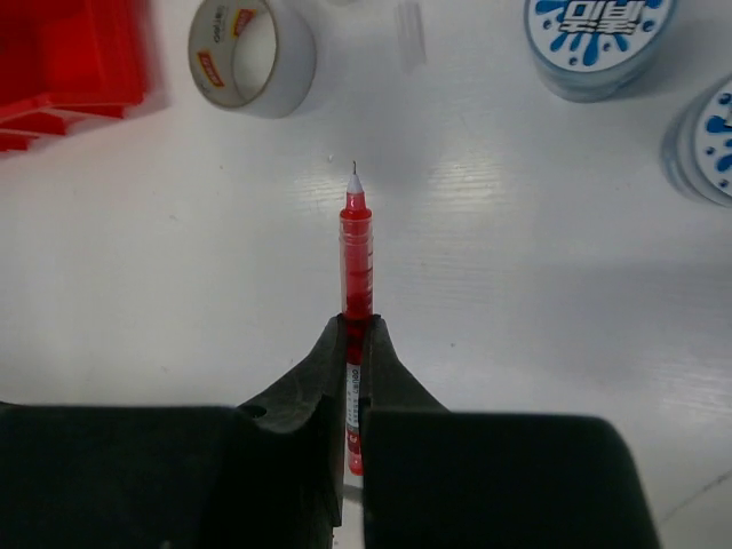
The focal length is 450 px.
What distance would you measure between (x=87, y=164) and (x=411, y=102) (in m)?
0.356

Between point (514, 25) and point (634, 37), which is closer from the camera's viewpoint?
point (634, 37)

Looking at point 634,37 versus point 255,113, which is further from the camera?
point 255,113

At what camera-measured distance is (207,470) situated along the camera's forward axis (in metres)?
0.031

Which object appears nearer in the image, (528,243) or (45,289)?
(528,243)

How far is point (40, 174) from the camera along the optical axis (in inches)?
19.45

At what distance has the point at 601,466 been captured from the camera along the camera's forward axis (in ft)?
0.102

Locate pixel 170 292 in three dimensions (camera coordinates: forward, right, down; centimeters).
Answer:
(44.1, -20.2, 2.1)

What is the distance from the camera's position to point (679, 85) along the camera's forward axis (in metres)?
0.247

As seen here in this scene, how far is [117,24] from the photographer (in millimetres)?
374

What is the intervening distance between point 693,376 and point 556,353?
7.8cm

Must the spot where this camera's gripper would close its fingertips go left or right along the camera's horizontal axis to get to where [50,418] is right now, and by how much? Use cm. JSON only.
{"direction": "left", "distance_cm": 1.9}

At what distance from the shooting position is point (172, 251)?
1.411ft

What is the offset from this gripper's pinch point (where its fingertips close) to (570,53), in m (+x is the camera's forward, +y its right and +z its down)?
(0.057, 0.096, -0.120)

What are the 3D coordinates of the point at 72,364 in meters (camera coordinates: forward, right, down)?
(0.532, -0.363, 0.111)

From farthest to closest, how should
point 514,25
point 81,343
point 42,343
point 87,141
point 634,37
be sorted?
point 42,343 → point 81,343 → point 87,141 → point 514,25 → point 634,37

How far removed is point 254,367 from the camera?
0.413 meters

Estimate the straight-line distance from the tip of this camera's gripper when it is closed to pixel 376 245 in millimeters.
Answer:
194

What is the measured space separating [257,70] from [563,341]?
30.6cm

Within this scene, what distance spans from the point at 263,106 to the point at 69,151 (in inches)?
11.06

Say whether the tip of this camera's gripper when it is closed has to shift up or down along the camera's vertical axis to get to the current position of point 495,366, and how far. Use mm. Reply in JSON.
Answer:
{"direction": "down", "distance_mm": 48}

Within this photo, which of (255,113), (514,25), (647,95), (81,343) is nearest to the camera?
(647,95)

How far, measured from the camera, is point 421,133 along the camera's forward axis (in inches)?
12.25

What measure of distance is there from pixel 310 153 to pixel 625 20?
0.224 metres

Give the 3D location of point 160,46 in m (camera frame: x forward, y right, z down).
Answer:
(0.393, -0.191, -0.199)

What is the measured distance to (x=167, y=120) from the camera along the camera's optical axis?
0.405 meters

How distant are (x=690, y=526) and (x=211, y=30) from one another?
476mm
